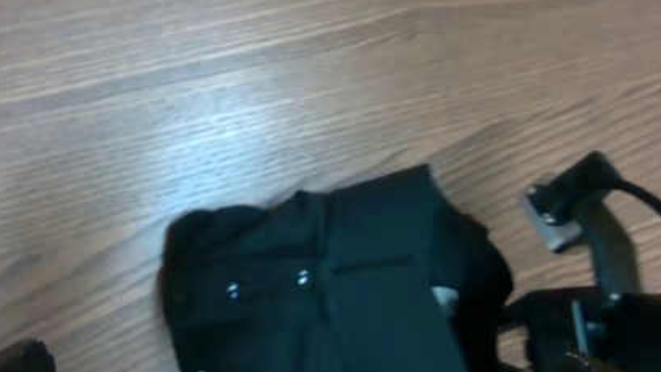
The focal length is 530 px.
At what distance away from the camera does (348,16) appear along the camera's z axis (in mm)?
389

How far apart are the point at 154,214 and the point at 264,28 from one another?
149 millimetres

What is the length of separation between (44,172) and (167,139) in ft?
0.250

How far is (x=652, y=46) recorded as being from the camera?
493 mm

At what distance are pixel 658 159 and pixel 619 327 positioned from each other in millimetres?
295

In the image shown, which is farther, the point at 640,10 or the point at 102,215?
the point at 640,10

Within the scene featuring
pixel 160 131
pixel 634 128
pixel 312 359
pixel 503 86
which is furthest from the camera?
pixel 634 128

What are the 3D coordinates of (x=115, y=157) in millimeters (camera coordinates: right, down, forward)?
(-136, -18, 326)

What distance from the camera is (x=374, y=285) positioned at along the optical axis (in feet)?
1.016

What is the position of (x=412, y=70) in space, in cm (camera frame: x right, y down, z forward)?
(6.2, -8.8, 40.4)

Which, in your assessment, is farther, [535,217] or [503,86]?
[503,86]

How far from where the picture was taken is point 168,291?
31.9 cm

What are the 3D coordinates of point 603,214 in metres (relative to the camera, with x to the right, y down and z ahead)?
(0.145, 0.015, 0.286)

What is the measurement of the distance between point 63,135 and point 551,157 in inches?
14.59

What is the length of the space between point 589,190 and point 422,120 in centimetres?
14.8

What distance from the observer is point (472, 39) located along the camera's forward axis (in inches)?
16.74

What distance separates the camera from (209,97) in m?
0.349

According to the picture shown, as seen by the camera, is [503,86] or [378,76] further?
[503,86]

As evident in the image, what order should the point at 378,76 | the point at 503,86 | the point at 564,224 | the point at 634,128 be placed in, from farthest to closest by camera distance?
the point at 634,128 → the point at 503,86 → the point at 378,76 → the point at 564,224

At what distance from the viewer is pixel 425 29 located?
411 millimetres

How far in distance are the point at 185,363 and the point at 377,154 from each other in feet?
0.635

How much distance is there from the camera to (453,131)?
0.412 meters

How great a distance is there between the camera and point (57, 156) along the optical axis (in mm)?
314
